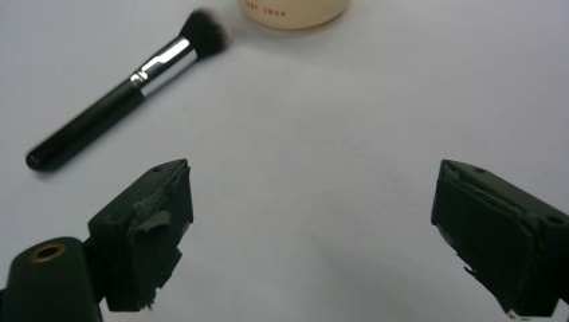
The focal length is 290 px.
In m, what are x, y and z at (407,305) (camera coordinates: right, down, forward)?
(0.057, 0.067, 0.135)

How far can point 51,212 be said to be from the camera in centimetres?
17.2

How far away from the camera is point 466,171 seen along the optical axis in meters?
0.081

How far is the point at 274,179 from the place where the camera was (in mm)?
172

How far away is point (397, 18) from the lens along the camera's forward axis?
239mm

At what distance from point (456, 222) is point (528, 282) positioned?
2.1 centimetres

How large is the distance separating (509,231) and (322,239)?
95mm

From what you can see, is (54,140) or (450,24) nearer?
(54,140)

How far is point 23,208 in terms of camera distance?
174 mm

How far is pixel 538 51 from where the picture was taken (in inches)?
8.23

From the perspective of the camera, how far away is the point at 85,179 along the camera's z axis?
18.2cm

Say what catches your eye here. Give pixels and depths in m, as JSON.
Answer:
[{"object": "brush", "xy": [124, 91], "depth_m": 0.197}, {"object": "cup", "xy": [293, 14], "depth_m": 0.220}]

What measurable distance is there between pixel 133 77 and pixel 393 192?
0.187 meters

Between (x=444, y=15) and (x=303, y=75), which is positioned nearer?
(x=303, y=75)

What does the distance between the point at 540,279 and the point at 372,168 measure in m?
0.112

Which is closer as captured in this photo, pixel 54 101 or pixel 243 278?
pixel 243 278

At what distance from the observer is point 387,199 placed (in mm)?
161

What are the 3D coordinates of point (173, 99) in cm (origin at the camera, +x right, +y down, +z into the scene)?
(-8.0, -4.4, 21.1)
